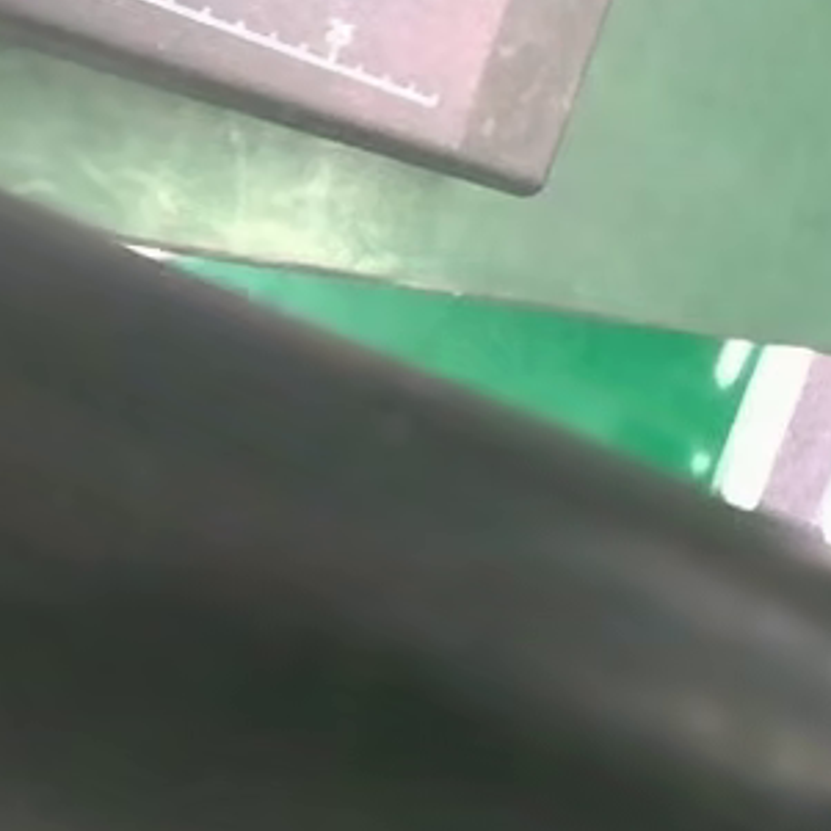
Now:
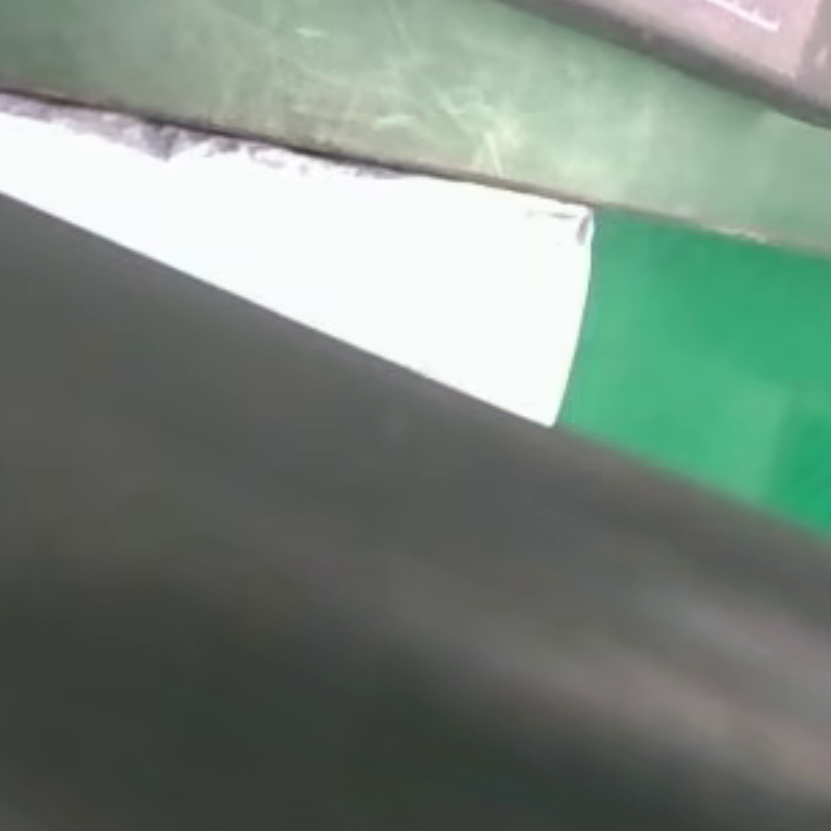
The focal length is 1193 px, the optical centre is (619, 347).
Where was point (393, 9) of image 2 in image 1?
[24, 80]
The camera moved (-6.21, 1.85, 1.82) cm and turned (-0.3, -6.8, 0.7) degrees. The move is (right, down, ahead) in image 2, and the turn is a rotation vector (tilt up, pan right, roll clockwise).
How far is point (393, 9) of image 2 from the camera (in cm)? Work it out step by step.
In image 1: (24, 80)
Lens distortion: small
Without the rotation = (24, 80) rotated by (0.3, 6.8, -0.7) degrees = (188, 93)
Disparity in x = 188 - 393 = -205 px
Pixels from centre = 188 - 619 = -431 px
Depth = (focal length * move right - pixels from centre * move ahead) / disparity = (1193 * (-6.21) - (-431) * 1.82) / (-205) = (-7408.53 - (-784.42)) / (-205) = -6624.11 / (-205) = 32.3 cm
